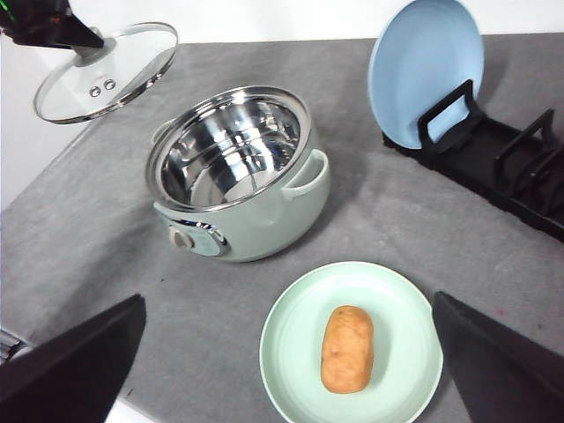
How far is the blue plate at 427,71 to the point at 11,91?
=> 86.2 cm
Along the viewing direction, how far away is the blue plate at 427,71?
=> 57.4 cm
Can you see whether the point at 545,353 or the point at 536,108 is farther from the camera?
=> the point at 536,108
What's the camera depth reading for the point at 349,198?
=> 59.3 cm
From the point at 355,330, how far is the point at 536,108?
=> 44.4 cm
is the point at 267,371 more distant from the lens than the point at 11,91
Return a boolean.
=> false
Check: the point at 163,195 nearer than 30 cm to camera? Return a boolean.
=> false
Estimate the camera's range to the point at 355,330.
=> 41.2 cm
